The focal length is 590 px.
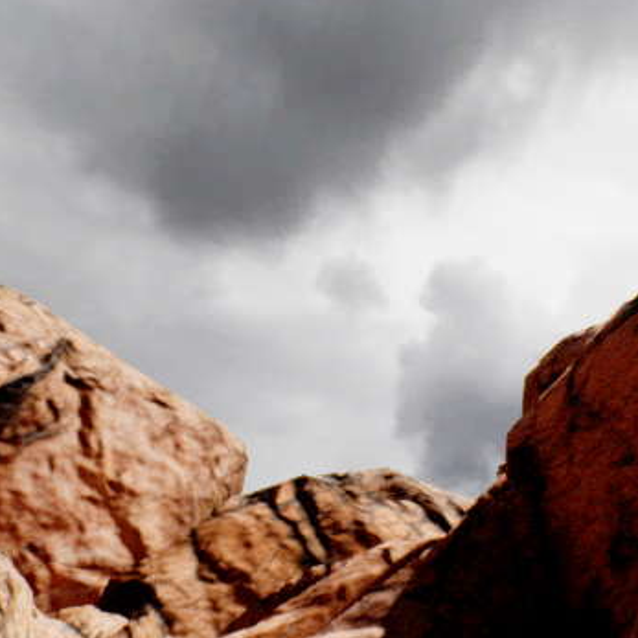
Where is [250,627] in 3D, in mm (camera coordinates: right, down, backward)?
(-1753, 8121, -15362)

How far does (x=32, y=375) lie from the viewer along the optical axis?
1374 inches

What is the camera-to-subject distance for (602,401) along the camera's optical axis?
11976 mm

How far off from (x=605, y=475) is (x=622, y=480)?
0.45m

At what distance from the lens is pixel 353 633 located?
9.61 meters

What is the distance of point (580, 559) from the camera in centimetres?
1019

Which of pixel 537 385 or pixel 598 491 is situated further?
pixel 537 385

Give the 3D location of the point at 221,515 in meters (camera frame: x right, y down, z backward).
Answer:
(-6.19, 12.73, -37.94)

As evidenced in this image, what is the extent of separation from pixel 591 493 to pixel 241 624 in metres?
11.1

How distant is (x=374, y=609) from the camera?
34.6 feet

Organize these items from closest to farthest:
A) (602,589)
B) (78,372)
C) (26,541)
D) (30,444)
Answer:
(602,589)
(26,541)
(30,444)
(78,372)

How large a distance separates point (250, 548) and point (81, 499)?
32.9 ft

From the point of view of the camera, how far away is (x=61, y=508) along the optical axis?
109 feet

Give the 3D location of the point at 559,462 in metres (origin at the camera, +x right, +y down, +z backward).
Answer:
(5.04, 3.01, -11.98)

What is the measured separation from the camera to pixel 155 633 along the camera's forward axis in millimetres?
28587

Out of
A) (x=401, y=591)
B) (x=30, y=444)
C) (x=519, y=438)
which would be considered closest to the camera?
(x=401, y=591)

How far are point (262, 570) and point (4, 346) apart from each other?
753 inches

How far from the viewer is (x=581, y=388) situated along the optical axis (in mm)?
12841

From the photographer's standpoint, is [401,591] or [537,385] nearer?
[401,591]

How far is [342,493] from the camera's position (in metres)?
38.8

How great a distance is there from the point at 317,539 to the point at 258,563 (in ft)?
12.0

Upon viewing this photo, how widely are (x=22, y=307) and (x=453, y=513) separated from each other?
31736 millimetres

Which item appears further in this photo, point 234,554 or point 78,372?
point 78,372
